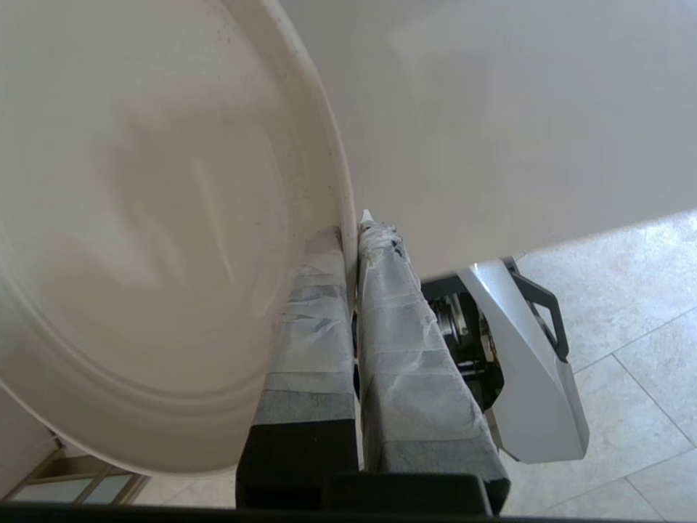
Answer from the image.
What's farther from the viewpoint: the spot at pixel column 187, row 149 or the spot at pixel column 334, row 67?
=> The spot at pixel column 334, row 67
Where along the depth axis is the spot at pixel column 369, row 195, counting from the camera? Roughly is fine.
=> 0.23 metres
Please report the distance between the lens and the spot at pixel column 91, row 427. Roughly is fine.
=> 0.19 metres
